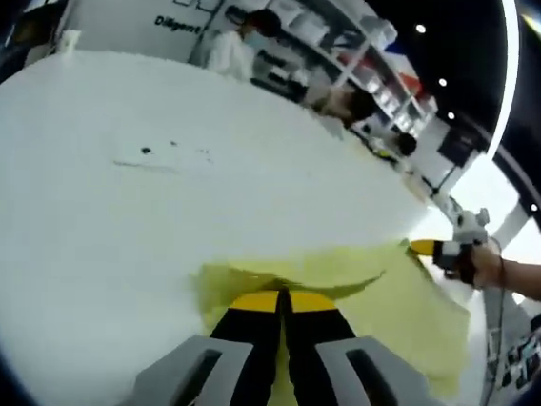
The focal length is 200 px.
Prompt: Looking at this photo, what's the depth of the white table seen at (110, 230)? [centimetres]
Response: 10.3 centimetres

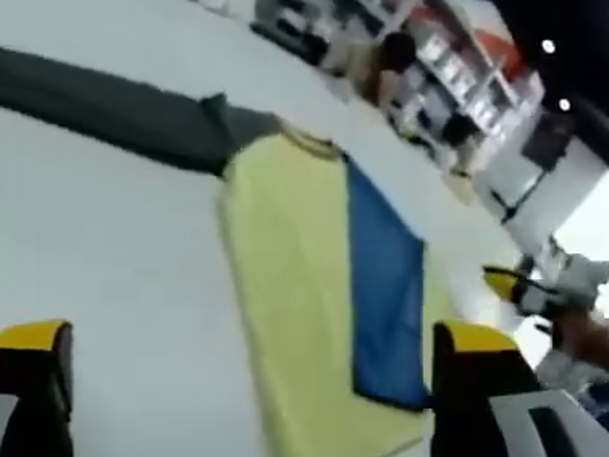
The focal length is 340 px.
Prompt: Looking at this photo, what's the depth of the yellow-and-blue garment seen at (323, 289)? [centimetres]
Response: 25.7 centimetres

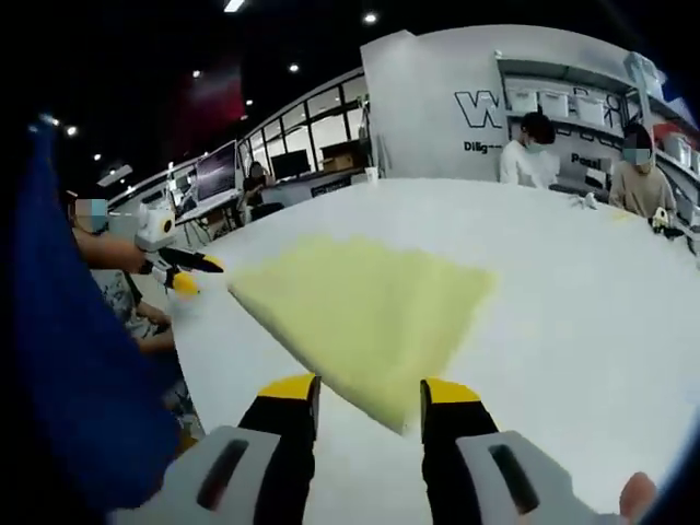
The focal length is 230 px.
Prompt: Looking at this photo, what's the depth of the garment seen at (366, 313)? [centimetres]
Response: 25.4 centimetres

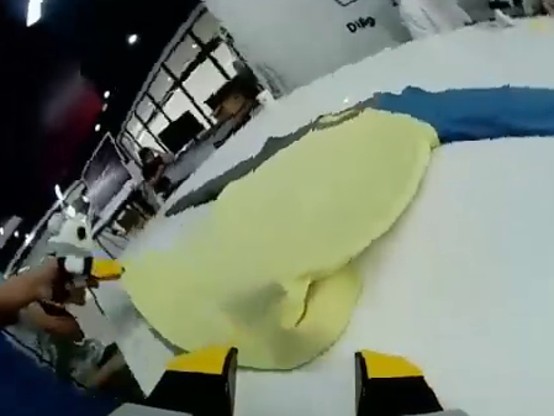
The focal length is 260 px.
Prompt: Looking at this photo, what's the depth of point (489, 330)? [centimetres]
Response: 8.3 centimetres

